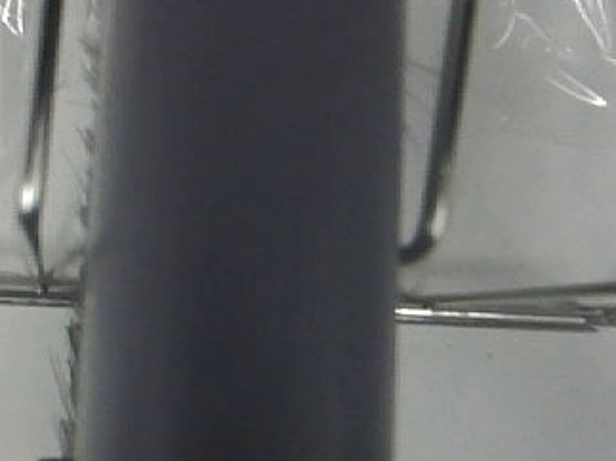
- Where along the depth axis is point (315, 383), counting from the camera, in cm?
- 8.5 centimetres
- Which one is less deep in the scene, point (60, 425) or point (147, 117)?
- point (147, 117)
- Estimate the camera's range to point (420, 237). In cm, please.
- 20.0 centimetres
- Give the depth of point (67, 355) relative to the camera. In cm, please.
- 18.4 centimetres
